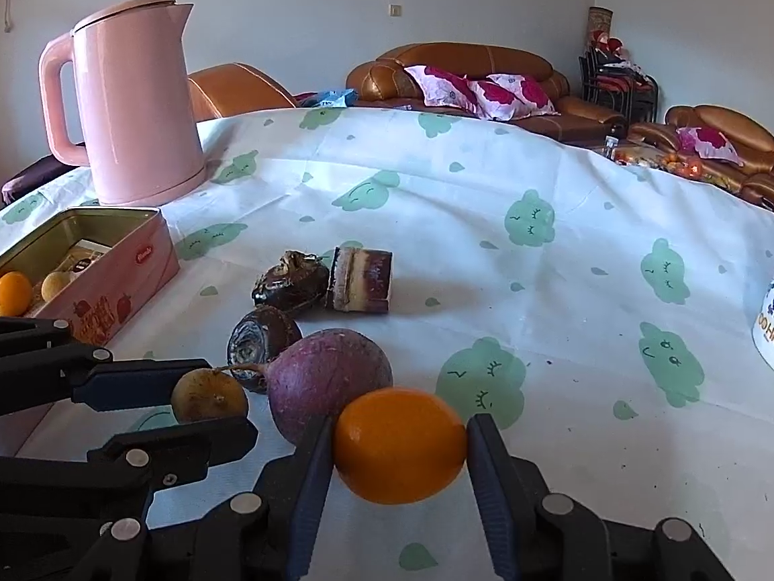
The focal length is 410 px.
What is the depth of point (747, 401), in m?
0.18
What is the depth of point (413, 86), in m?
2.22
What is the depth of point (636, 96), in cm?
289.0
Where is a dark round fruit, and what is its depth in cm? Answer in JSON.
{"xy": [264, 332], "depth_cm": 17.8}
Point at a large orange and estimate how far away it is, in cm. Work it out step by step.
Pixel: (398, 442)
Endpoints: (400, 387), (400, 503)
Apparent size = 503 − 387 = 116 px
Actual size ≈ 3.3 cm
Depth = focal length × actual size ÷ apparent size = 410 × 3.3 ÷ 116 = 11.7 cm
